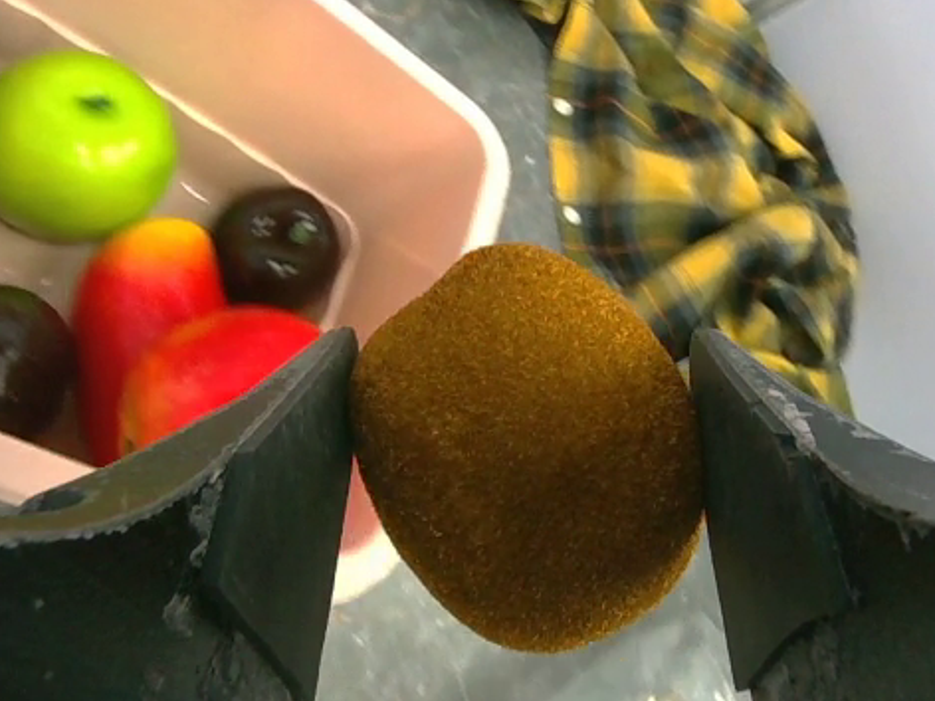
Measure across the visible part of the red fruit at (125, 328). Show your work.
Physical span ≈ 8.3 cm
Opposite edges: (78, 397), (197, 226)
Span in pixels = √((197 - 78)² + (397 - 226)²) = 208 px
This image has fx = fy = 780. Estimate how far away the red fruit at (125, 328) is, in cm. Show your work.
Distance from the camera = focal length × physical span / span in pixels = 780 × 8.3 / 208 = 31.1 cm
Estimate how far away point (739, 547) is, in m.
0.112
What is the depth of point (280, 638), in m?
0.098
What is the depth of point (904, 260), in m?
0.804
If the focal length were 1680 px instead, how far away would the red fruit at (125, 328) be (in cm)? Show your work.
Distance from the camera = focal length × physical span / span in pixels = 1680 × 8.3 / 208 = 67.0 cm
